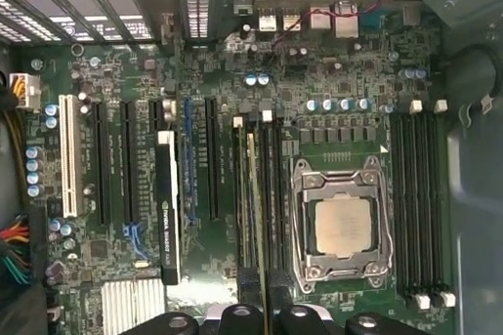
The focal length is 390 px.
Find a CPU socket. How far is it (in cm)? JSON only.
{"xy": [342, 241], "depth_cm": 29.2}
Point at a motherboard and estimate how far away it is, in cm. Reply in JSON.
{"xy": [125, 134], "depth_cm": 28.0}
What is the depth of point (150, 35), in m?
0.269
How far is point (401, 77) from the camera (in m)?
0.304
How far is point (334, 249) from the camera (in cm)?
29.1
